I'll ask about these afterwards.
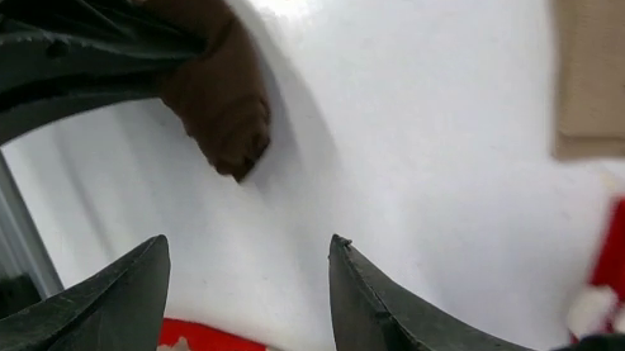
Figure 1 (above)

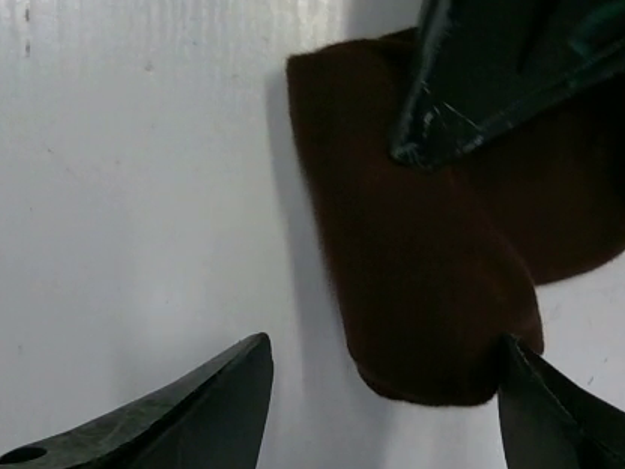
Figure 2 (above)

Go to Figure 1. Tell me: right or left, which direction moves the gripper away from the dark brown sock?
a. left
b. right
b.
